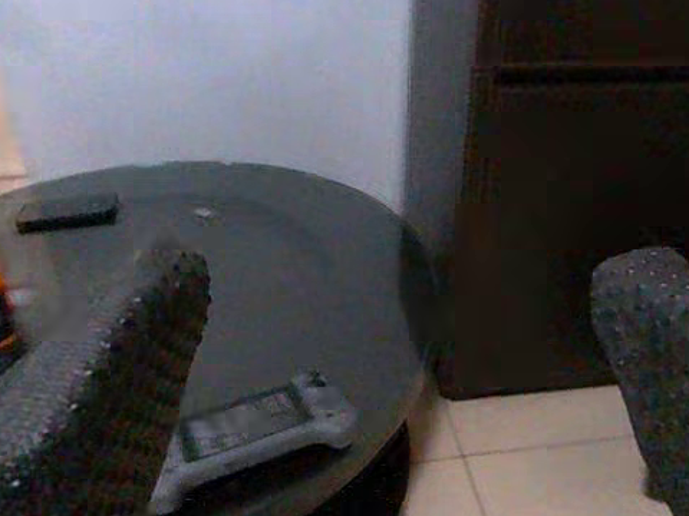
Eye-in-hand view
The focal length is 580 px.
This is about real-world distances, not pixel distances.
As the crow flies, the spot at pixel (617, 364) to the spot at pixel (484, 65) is 76.9 centimetres.
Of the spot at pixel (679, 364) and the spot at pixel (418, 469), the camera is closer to the spot at pixel (679, 364).
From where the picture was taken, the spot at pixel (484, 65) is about 79.1 centimetres away.
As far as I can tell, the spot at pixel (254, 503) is 50.6 centimetres from the camera.
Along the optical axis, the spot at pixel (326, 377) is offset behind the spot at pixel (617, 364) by 54.4 centimetres.
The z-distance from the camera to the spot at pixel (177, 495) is 48.4 centimetres.
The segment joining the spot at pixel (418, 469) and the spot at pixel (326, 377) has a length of 46.8 centimetres.
